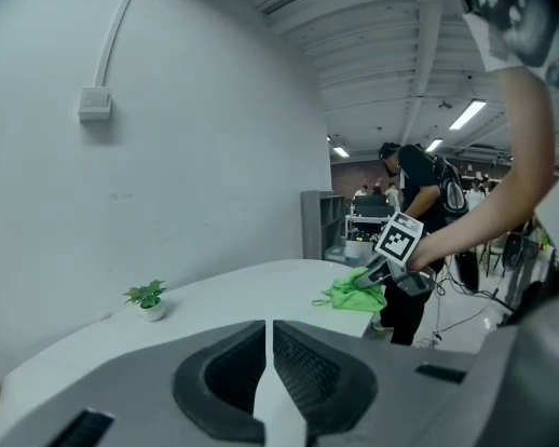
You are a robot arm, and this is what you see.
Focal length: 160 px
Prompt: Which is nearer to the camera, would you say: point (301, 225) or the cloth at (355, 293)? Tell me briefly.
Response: Should be the cloth at (355, 293).

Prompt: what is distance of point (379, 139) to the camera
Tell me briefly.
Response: Its depth is about 408.4 centimeters.

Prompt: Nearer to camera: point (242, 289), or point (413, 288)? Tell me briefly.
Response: Pretty sure it's point (413, 288).

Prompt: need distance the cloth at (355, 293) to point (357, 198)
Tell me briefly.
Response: Roughly 349.0 centimeters.

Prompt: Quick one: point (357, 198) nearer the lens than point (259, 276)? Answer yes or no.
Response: No.

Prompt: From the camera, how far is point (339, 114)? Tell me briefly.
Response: Close to 297.8 centimeters.

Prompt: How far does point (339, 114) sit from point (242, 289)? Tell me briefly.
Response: They're about 376.1 centimeters apart.

